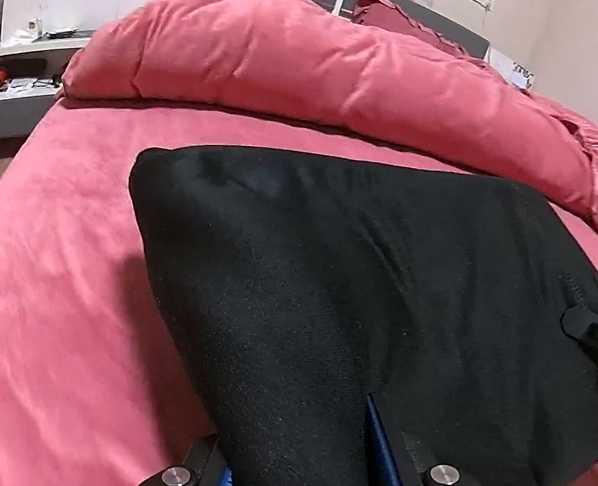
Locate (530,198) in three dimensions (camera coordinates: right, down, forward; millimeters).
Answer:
(158, -36, 226)

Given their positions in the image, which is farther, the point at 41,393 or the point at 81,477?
the point at 41,393

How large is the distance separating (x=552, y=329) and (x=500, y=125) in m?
0.60

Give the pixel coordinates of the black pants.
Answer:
(348,303)

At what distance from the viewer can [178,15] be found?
441 mm

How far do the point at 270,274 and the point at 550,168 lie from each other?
0.82 metres

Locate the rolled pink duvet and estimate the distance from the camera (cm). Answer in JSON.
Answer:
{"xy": [316, 68], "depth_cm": 51.6}

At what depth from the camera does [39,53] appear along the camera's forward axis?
1128mm

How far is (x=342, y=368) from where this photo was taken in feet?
0.33

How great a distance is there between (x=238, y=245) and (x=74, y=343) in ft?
0.49

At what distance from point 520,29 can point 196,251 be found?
262.0 cm

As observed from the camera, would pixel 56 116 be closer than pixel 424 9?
Yes

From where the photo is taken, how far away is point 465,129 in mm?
611

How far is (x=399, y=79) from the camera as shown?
0.56m

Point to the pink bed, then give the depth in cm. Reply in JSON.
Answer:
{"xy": [27, 339], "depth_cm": 18.5}

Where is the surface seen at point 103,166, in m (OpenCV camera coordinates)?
(-0.202, -0.086, 0.354)

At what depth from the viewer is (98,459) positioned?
144mm

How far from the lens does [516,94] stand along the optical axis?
71.3cm

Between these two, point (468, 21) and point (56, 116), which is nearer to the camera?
point (56, 116)

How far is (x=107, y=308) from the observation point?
0.719ft
